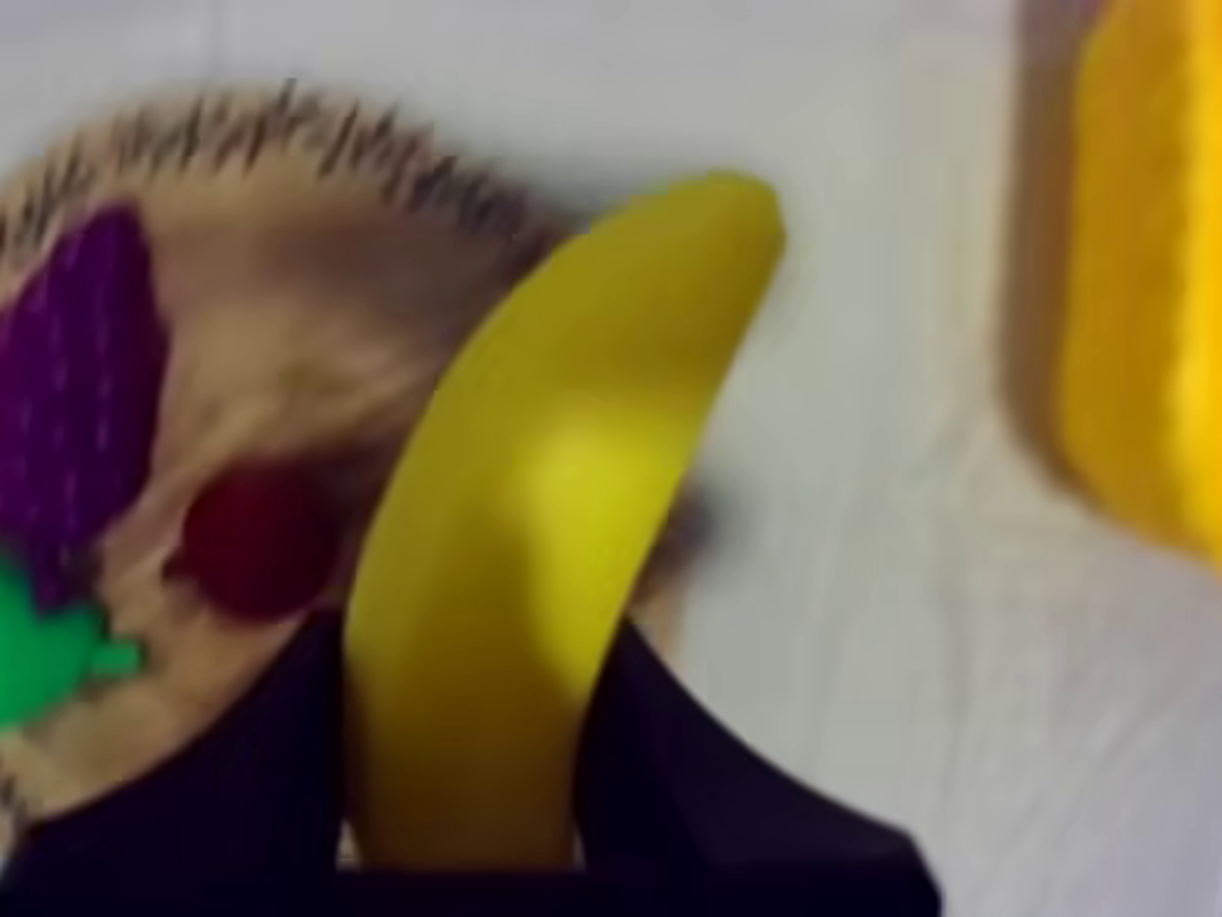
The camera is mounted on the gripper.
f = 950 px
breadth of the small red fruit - 2 inches
